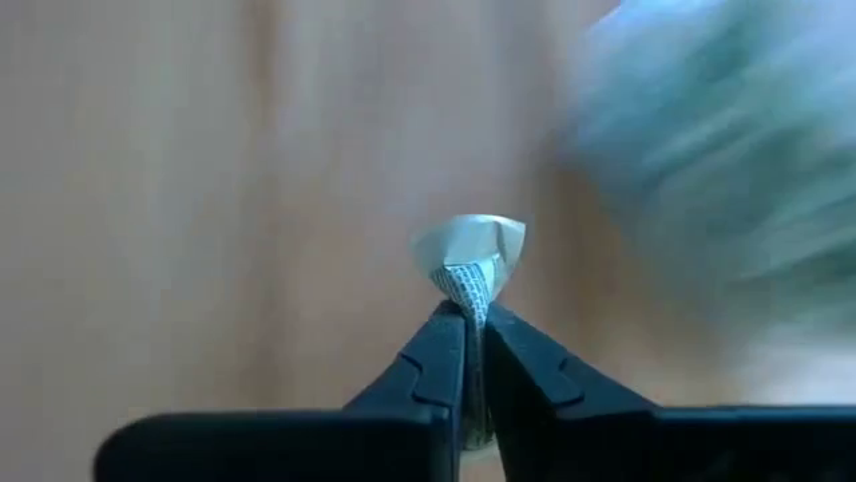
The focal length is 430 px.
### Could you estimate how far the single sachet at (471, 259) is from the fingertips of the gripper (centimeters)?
1.8cm

